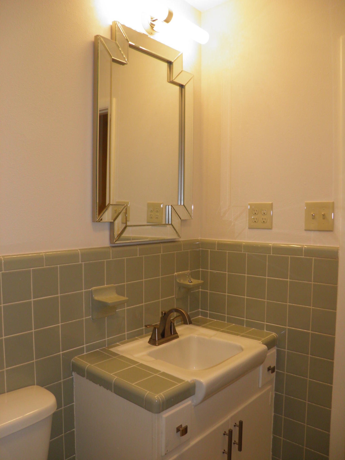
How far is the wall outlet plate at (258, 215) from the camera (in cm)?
178.4
